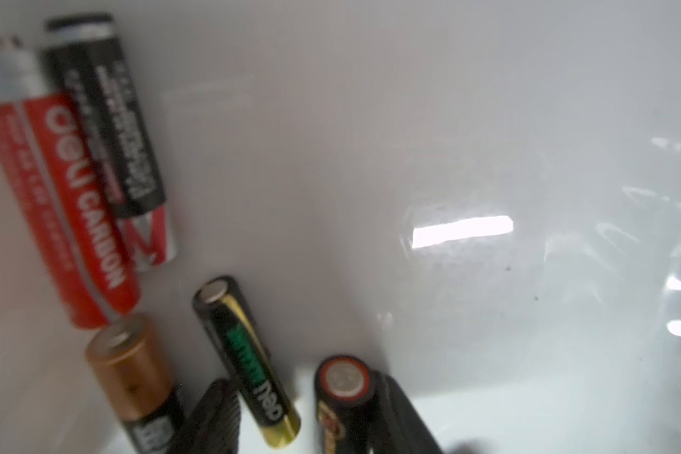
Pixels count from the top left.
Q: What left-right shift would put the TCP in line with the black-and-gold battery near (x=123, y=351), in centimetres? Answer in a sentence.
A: To line the gripper up with the black-and-gold battery near (x=123, y=351), it needs to move 3.9 centimetres to the left.
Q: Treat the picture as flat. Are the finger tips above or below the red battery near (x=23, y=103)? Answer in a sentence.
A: The finger tips appear below the red battery near (x=23, y=103) in the picture.
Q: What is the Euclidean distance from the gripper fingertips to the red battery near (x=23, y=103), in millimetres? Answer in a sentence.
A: Distance from the claw tips to the red battery near (x=23, y=103) is estimated at 87 millimetres.
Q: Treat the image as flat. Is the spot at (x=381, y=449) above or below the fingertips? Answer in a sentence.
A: In the image, the spot at (x=381, y=449) is below the fingertips.
